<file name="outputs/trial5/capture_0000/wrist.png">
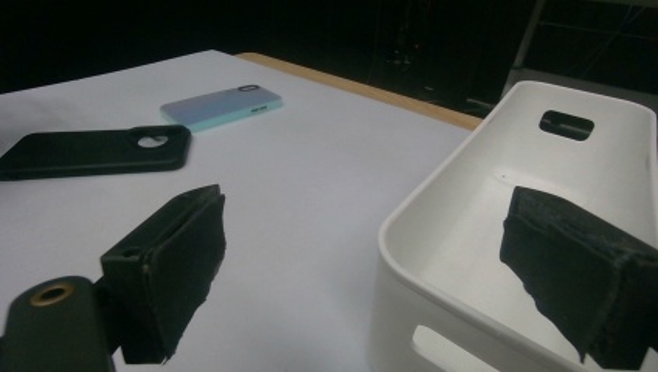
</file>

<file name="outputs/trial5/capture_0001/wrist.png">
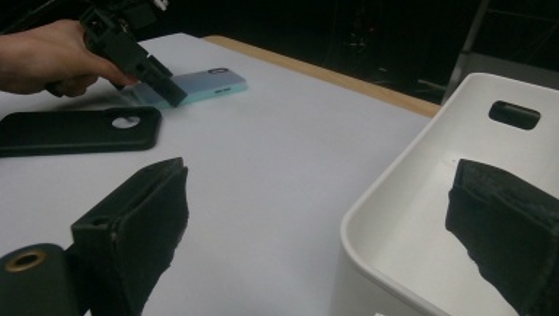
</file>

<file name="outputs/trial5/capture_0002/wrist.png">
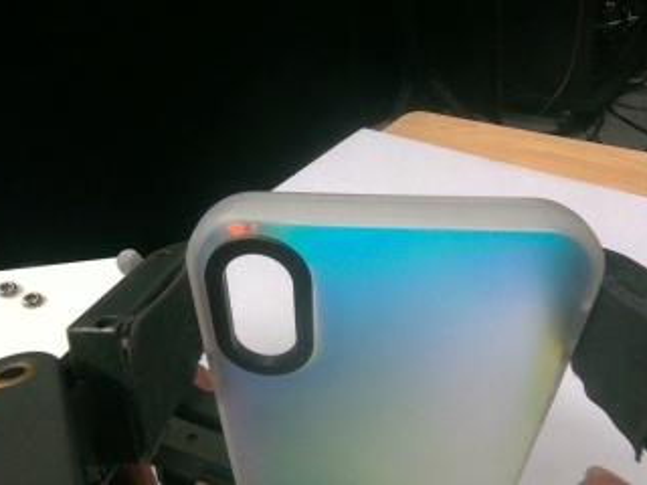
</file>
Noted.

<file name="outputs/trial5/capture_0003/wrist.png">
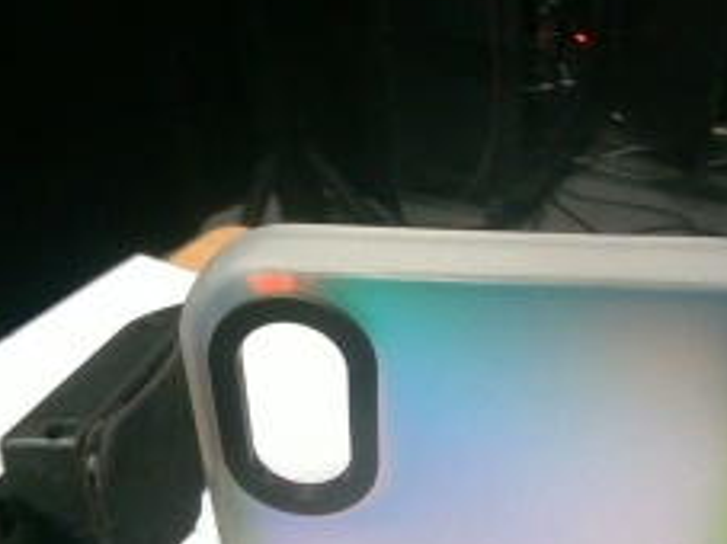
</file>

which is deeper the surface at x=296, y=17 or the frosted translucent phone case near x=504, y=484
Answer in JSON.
{"result": "surface at x=296, y=17"}
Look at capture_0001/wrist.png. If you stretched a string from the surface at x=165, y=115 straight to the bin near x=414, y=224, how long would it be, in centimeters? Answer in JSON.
{"result_cm": 30.5}
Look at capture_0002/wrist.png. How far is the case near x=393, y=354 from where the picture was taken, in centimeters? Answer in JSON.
{"result_cm": 7.9}
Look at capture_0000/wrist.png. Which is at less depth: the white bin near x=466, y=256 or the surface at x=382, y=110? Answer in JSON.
{"result": "white bin near x=466, y=256"}
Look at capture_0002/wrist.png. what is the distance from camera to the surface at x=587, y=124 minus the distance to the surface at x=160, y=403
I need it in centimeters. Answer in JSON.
{"result_cm": 145.3}
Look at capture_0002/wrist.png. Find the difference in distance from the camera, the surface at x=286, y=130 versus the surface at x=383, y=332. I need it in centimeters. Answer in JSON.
{"result_cm": 116.3}
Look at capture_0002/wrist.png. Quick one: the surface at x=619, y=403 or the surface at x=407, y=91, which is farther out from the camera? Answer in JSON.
{"result": "surface at x=407, y=91"}
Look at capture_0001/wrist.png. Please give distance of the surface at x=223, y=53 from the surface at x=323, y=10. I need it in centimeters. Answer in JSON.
{"result_cm": 109.3}
